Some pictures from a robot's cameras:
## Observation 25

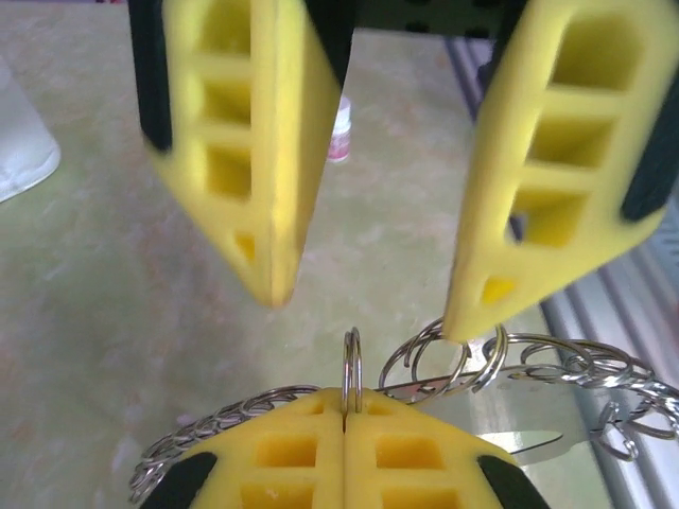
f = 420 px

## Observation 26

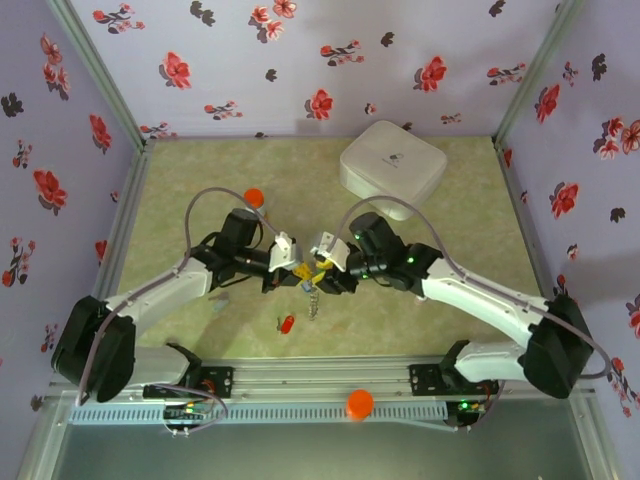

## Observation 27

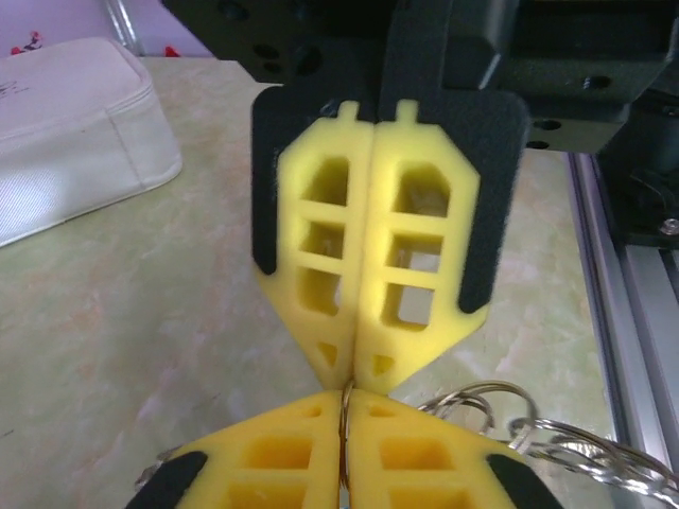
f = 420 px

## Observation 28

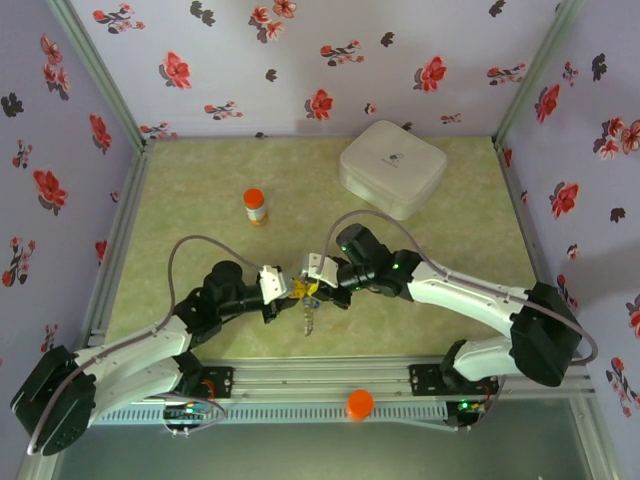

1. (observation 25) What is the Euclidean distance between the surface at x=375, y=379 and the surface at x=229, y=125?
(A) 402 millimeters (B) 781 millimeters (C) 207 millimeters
C
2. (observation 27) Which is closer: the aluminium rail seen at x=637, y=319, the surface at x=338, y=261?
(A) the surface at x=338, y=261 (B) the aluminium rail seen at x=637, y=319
A
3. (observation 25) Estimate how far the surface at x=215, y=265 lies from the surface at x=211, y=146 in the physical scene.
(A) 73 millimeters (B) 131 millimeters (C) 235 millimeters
C
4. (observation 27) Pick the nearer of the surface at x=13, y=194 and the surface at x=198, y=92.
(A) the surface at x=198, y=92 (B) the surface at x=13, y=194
B
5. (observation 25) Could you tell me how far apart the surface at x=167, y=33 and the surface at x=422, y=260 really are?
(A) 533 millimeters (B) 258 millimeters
B
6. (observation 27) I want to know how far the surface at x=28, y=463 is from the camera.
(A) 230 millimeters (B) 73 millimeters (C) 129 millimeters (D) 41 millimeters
A
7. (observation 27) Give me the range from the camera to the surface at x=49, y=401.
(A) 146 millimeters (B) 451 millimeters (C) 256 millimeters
C
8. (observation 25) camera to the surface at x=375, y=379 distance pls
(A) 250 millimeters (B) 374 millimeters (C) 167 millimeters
A
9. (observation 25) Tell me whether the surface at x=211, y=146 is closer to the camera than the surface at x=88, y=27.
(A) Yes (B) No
A
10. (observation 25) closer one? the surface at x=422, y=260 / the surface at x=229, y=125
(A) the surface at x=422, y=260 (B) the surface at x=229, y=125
B
